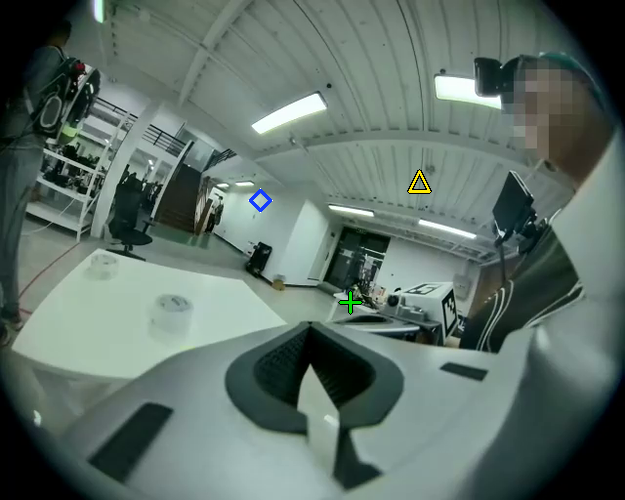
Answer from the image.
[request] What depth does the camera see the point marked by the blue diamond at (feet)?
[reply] 11.4 feet
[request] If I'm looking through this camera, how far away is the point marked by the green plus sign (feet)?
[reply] 4.2 feet
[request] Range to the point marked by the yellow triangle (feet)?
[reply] 5.2 feet
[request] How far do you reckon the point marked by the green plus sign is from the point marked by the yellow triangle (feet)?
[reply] 5.9 feet
